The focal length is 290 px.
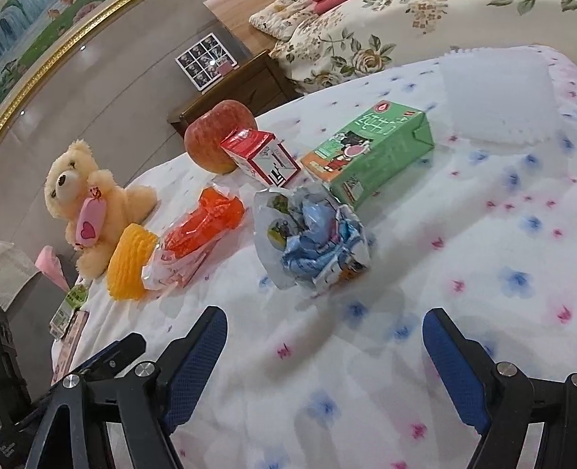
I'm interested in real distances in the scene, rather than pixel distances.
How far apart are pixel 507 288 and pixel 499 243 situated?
2.5 centimetres

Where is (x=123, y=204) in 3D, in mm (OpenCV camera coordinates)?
(-286, -50, 436)

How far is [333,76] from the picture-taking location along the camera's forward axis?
1.06 m

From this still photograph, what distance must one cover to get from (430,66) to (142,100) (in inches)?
58.49

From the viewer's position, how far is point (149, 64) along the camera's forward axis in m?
1.22

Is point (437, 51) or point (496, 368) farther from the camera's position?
point (437, 51)

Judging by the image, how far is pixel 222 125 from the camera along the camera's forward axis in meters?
0.30

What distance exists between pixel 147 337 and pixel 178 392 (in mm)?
189

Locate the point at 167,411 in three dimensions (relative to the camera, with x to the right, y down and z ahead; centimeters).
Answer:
(-3.5, 4.8, 6.4)

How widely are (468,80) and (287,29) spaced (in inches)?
56.74

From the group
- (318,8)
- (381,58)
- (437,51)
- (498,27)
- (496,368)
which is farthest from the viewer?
(318,8)

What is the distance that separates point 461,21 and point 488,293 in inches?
32.85

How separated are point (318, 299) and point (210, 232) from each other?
119 millimetres

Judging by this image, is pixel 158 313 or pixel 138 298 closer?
pixel 158 313

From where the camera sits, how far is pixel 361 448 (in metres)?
0.10

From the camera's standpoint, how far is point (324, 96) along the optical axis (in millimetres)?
345

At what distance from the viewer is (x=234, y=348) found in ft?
0.55

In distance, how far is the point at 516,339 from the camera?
8.5 centimetres

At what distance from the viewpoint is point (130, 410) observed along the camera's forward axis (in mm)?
57

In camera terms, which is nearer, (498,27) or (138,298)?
(138,298)

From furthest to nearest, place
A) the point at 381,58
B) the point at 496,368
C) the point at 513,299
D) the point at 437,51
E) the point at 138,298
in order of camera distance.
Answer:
1. the point at 381,58
2. the point at 437,51
3. the point at 138,298
4. the point at 513,299
5. the point at 496,368

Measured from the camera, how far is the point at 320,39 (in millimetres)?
978

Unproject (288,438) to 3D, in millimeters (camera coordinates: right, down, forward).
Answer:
(-3, 98, 114)
